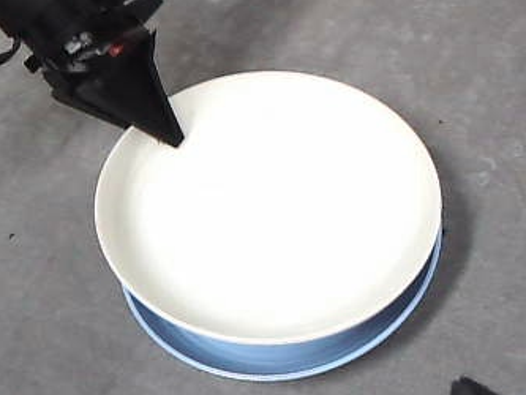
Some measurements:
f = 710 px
Determine the physical width of the white plate at [274, 229]. A rough figure will do. Don't use digits.
Twenty centimetres
What depth does the camera see the white plate at [274, 229] at? A rough figure will do. Don't use digits.
Forty-four centimetres
How far does the blue plate at [225, 359] lie from the point of view of this shot? A rough figure will do. Don't use digits.
Forty-one centimetres
What's the spatial distance between the white plate at [274, 229] and the blue plate at [225, 359]? A rough figure will do. Don't use digits.
Nine centimetres
